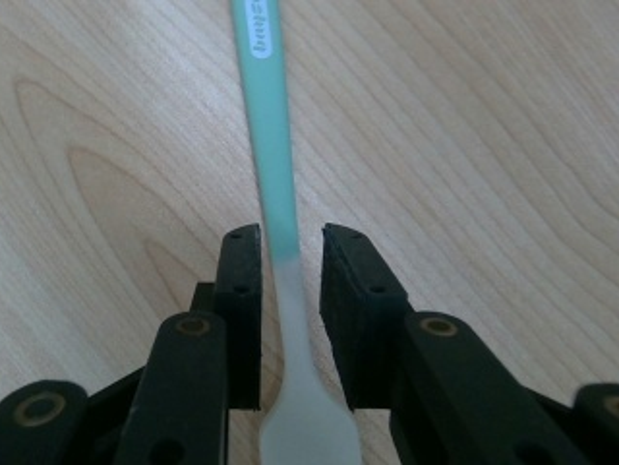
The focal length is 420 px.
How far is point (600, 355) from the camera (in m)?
0.14
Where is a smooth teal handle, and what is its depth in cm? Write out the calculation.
Pixel: (279, 181)
Edges: (249, 131), (289, 126)
Size in the image = sqrt((289 - 249)**2 + (131 - 126)**2) = 40 px
Physical size ~ 1.3 cm
Depth = focal length * physical size / size in the image = 420 * 1.3 / 40 = 13.7 cm
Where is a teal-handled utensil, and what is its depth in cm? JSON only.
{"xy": [310, 434], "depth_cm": 13.4}
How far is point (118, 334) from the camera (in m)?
0.14
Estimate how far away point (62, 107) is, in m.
0.14
